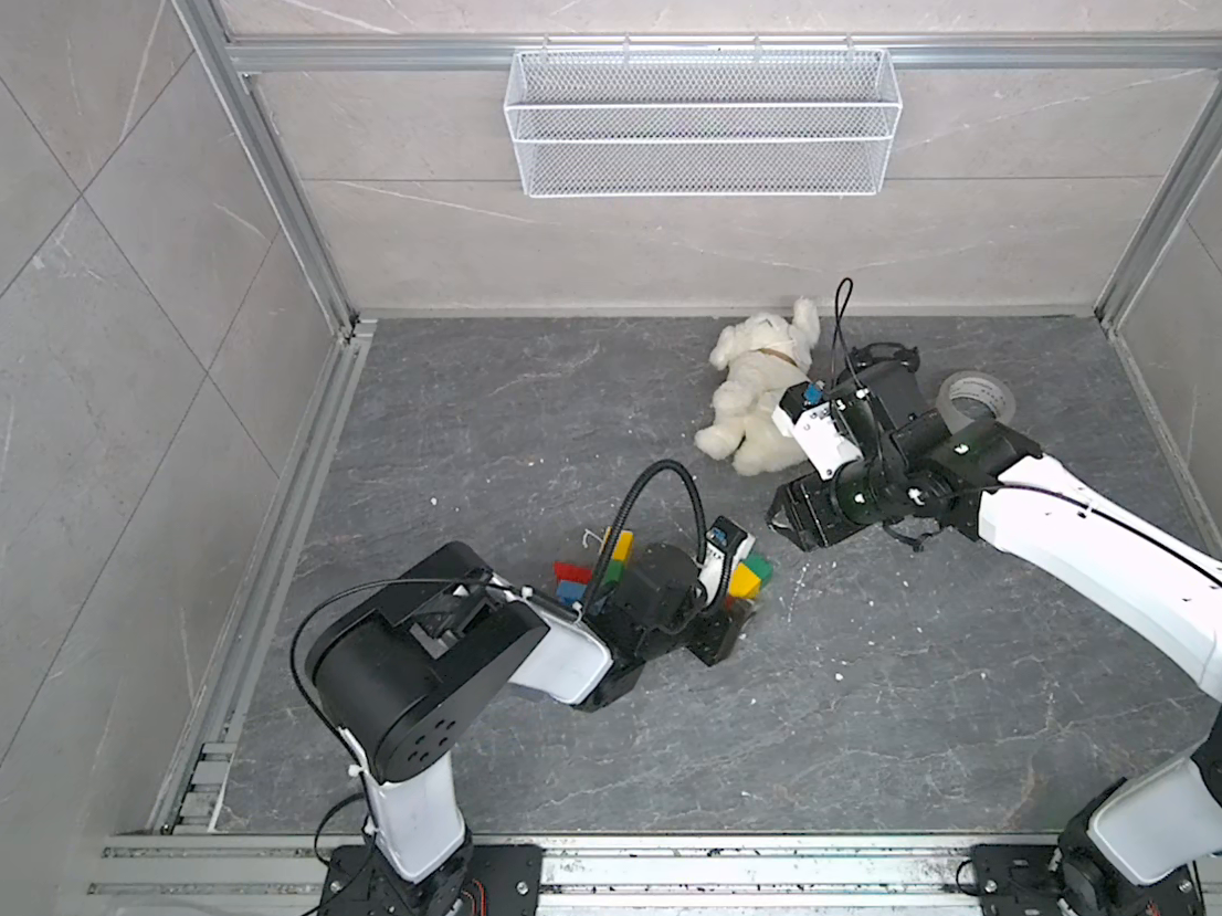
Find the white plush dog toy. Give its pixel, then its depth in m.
(757, 353), 1.072 m
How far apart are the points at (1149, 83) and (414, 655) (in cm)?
102.9
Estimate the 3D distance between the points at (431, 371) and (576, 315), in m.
0.231
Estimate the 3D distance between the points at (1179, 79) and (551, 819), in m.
1.101
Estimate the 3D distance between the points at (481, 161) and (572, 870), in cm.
82.3
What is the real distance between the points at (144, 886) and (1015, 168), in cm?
126.5
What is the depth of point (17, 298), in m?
0.674
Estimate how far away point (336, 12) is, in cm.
91.6
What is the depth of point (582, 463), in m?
1.065
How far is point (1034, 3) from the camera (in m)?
0.905
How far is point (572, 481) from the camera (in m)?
1.047
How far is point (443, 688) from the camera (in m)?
0.486
